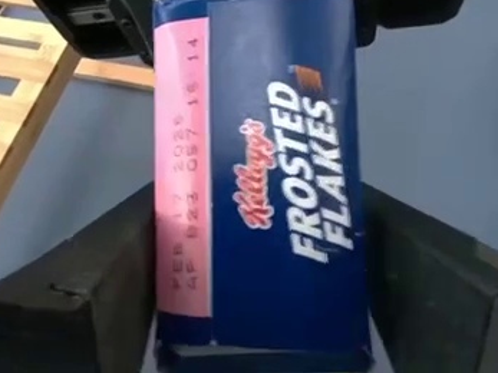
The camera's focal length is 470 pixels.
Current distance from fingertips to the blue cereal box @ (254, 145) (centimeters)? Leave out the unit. 2.9
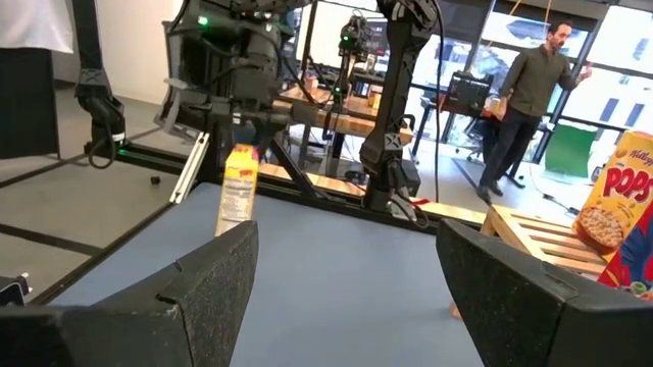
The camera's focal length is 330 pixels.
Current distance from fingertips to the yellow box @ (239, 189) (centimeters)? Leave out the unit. 35.8
